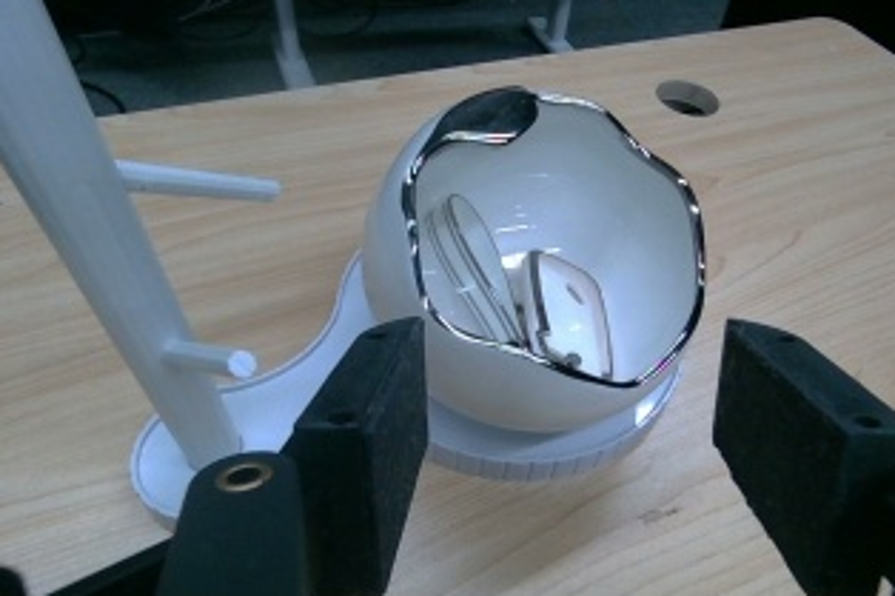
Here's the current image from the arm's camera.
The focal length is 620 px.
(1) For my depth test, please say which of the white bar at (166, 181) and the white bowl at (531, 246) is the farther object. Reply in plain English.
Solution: When the white bar at (166, 181) and the white bowl at (531, 246) are compared by camera distance, the farther is the white bowl.
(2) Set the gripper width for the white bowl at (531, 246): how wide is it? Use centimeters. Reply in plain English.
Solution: For the white bowl at (531, 246), the width is 12.1 centimeters.
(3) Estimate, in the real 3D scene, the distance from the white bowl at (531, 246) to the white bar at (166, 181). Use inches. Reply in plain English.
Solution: The Euclidean distance from the white bowl at (531, 246) to the white bar at (166, 181) measures 6.2 inches.
